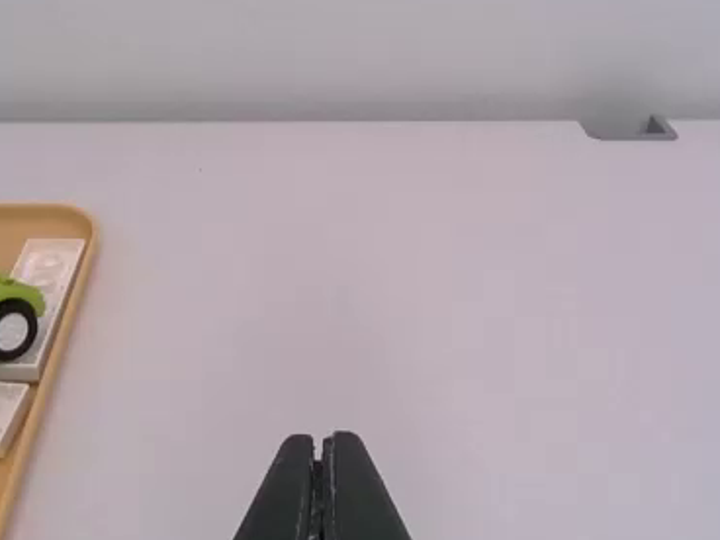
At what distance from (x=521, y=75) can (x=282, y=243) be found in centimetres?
25.9

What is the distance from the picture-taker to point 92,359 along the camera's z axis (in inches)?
14.11

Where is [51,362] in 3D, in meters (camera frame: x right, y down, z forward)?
(-0.138, 0.042, 0.339)

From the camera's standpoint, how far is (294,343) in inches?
14.74

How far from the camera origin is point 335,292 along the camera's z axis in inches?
15.96

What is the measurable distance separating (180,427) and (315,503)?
0.884 feet

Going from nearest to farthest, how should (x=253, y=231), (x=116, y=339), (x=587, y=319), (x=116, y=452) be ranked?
(x=116, y=452) < (x=116, y=339) < (x=587, y=319) < (x=253, y=231)

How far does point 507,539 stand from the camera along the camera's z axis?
301 mm

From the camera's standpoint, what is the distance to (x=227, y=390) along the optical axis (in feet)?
1.15

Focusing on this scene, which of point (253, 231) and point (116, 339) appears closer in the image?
point (116, 339)

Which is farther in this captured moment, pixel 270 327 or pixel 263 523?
pixel 270 327

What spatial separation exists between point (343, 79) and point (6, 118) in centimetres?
25.5

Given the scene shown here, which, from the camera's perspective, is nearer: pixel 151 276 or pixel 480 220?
pixel 151 276

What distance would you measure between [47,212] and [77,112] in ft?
0.52

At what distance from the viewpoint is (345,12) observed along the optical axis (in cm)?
53.6

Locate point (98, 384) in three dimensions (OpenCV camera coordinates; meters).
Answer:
(-0.119, 0.052, 0.346)

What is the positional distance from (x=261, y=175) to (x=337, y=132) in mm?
78

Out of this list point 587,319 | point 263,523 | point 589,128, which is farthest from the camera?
point 589,128

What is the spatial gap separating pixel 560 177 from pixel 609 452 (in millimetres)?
222

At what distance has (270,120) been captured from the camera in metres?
0.58

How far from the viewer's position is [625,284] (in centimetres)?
42.3

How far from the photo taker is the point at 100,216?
44.8 cm

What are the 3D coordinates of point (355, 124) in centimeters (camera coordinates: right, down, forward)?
(-0.4, -10.7, 55.5)
